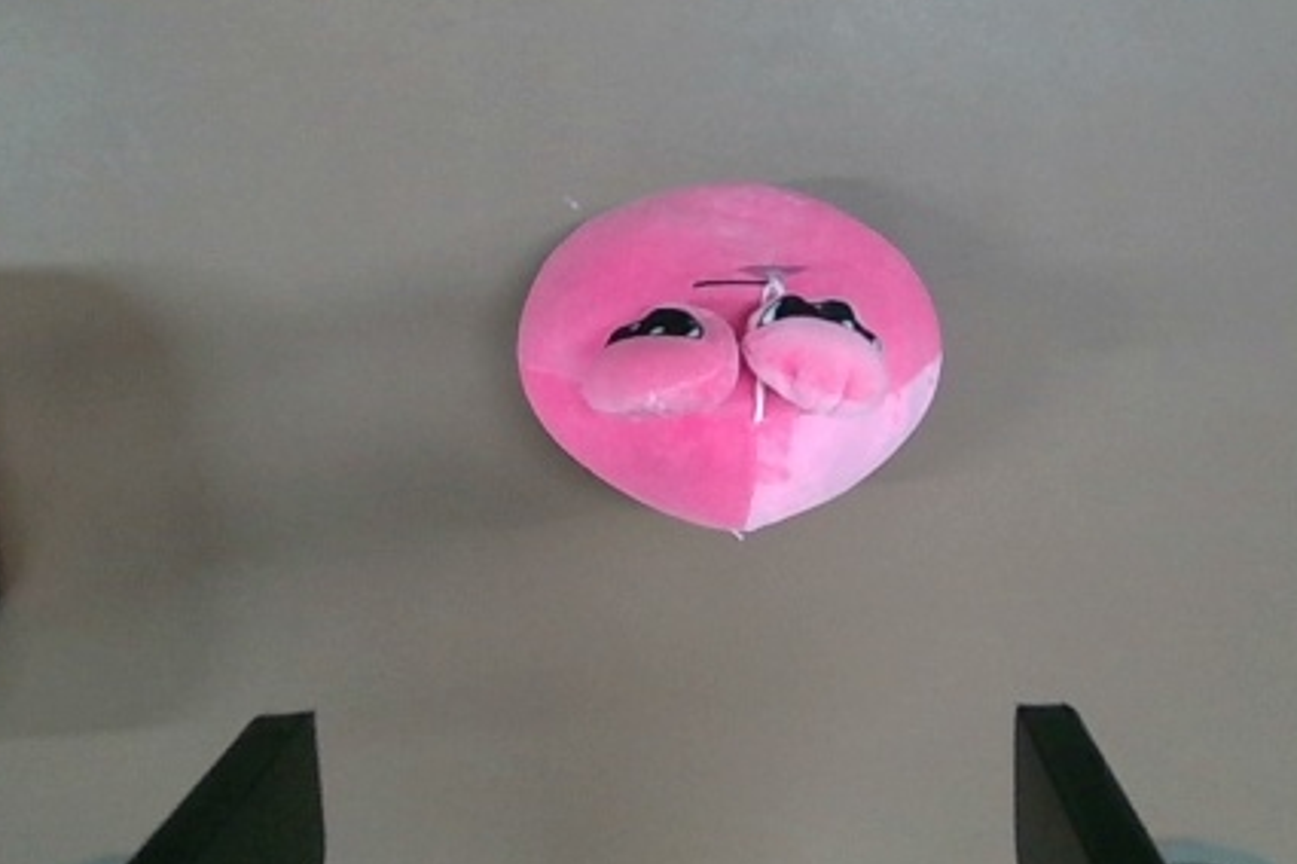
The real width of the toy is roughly 18 cm.
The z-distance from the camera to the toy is 44 cm.
